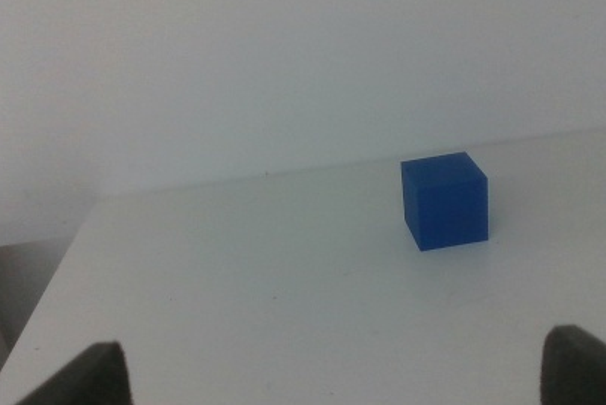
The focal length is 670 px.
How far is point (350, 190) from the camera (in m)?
0.607
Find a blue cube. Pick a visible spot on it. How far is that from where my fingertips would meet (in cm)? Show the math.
Where the fingertips would meet: pixel (348, 376), depth: about 11.9 cm
Blue cube: pixel (444, 180), depth: about 47.3 cm
Ahead = object depth - fingertip depth = 47.3 - 11.9 = 35.4 cm
Right of the fingertips: about 7.8 cm
Down from the fingertips: about -5.2 cm
Distance = sqrt(ahead^2 + right^2 + down^2) = sqrt(35.4^2 + 7.8^2 + (-5.2)^2) = 36.6 cm
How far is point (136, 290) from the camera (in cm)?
50.5
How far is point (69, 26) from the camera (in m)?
0.590
